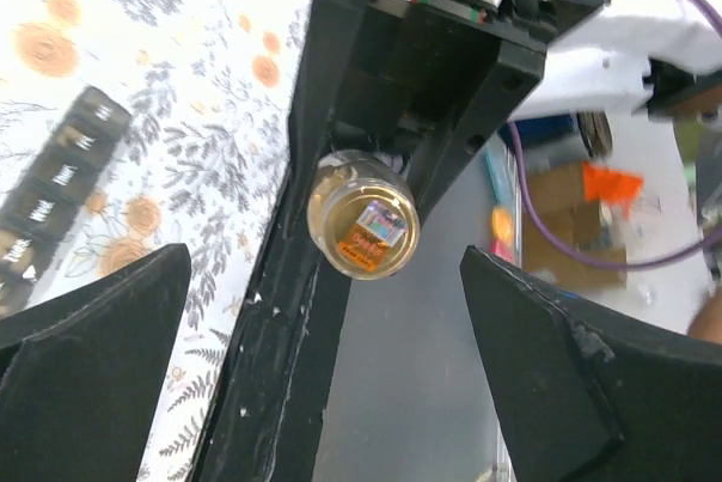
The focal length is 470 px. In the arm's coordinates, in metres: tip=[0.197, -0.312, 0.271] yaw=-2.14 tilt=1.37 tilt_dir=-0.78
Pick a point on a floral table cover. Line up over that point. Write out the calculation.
Floral table cover: pixel (167, 8)
Spot straight below the gripper: (53, 326)
Gap right in the image: about 0.030 m
Gap up in the image: about 0.290 m
Image right, in the arm's axes = (cos(yaw), sin(yaw)) = (cos(-2.14), sin(-2.14)) = (-0.539, -0.842)
Image up, in the arm's axes = (-sin(yaw), cos(yaw)) = (0.842, -0.539)
Move = gap right * image right + gap up * image up = 0.030 * (-0.539, -0.842) + 0.290 * (0.842, -0.539) = (0.228, -0.182) m
Target = tip + move = (0.197, -0.312) + (0.228, -0.182) = (0.425, -0.494) m
Distance to move = sqrt(0.228^2 + (-0.182)^2) = 0.292 m
Lined up before the move (within 0.02 m)? 0.292 >= 0.02, so no
